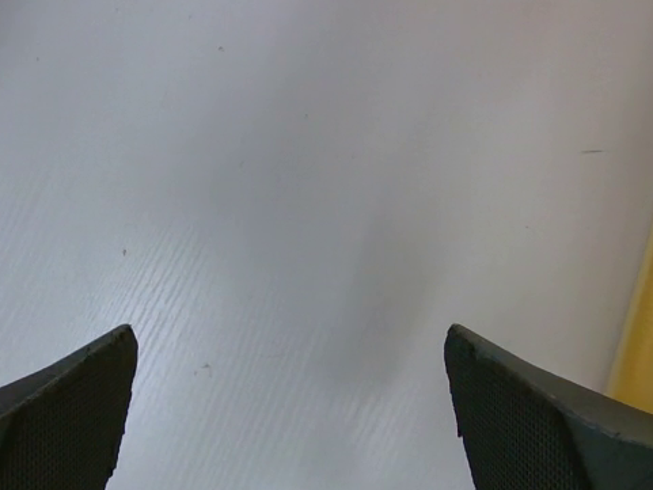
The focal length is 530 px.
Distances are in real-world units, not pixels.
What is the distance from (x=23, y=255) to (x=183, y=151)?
0.114 metres

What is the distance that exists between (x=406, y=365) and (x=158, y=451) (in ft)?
0.490

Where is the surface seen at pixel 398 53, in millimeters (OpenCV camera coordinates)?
(43, -116, 328)

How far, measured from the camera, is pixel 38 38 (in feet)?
1.062

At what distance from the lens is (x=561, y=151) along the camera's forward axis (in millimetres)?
322

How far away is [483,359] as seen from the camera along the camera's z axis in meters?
0.120

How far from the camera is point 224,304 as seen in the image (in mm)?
304

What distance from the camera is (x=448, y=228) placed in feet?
1.028

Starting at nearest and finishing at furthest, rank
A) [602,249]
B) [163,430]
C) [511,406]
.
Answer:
[511,406]
[163,430]
[602,249]

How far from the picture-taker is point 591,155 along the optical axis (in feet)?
1.057

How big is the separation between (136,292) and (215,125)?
110mm

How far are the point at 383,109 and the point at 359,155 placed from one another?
32 mm

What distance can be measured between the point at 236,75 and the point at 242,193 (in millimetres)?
74

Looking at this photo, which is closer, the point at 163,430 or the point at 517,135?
the point at 163,430

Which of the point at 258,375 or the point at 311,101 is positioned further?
the point at 311,101

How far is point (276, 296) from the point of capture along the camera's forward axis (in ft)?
1.001

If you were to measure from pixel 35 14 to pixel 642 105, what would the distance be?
37.6 cm

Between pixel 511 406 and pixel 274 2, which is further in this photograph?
pixel 274 2

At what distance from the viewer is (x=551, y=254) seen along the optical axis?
1.028 ft

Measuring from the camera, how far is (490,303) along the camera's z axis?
0.308 m

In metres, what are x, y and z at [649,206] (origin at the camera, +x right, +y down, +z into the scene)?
(0.188, -0.022, 0.319)

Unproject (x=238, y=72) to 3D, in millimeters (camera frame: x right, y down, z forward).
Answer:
(-54, -105, 324)

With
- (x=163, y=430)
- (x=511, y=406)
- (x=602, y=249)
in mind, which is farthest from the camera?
(x=602, y=249)
